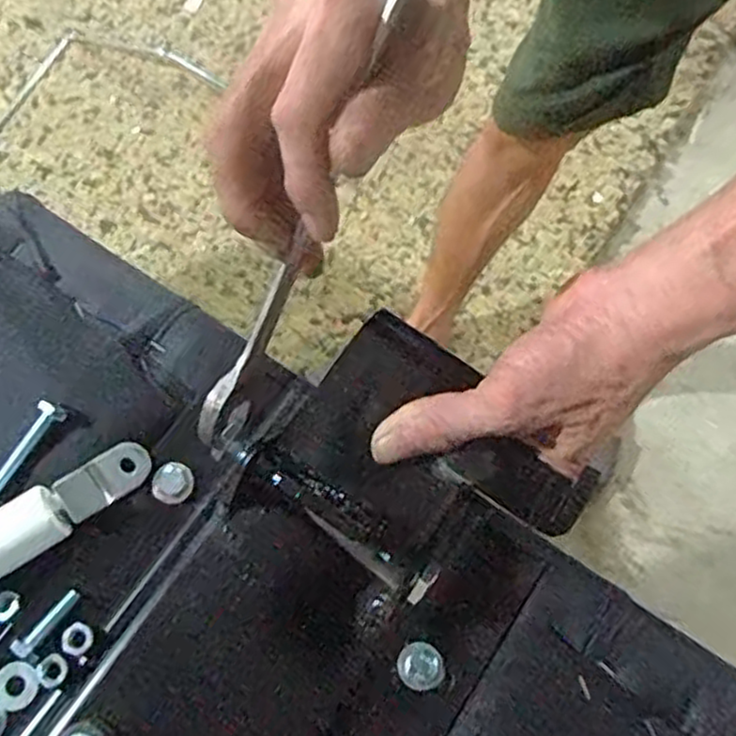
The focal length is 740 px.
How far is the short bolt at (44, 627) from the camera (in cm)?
31.7
